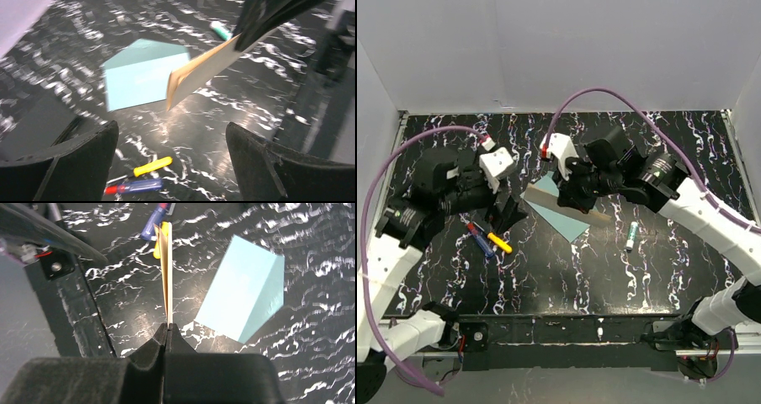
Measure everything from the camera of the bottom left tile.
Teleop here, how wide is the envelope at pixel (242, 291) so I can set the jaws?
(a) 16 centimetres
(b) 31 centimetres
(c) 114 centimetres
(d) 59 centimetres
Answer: (a) 16 centimetres
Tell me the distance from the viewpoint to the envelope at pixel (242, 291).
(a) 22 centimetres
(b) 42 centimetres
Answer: (b) 42 centimetres
